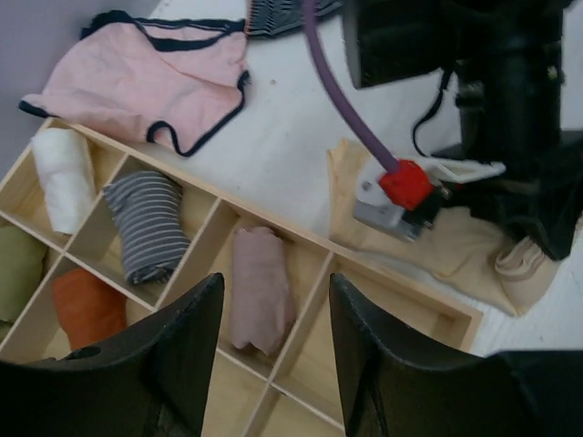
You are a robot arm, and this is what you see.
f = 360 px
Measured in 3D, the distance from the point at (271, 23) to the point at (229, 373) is 375 millimetres.
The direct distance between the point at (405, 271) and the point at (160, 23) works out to 418 millimetres.
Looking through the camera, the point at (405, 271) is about 306 millimetres away.
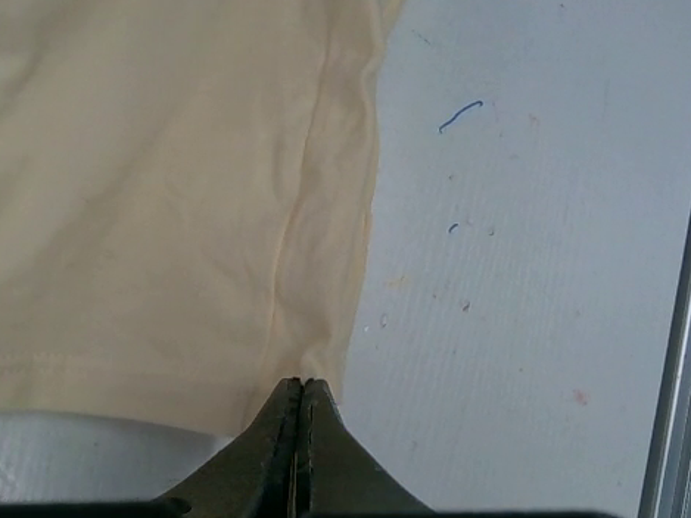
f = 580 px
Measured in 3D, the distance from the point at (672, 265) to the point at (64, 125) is 261 millimetres.
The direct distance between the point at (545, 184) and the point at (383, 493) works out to 194 millimetres.
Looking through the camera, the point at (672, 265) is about 270 millimetres away.
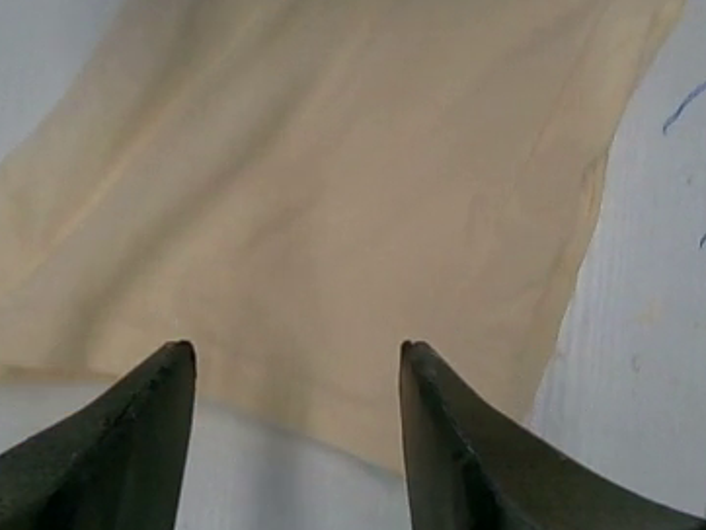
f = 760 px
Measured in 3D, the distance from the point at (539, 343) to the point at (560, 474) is 163 millimetres.
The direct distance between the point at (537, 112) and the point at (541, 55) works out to 20 millimetres.
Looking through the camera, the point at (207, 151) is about 249 millimetres away.
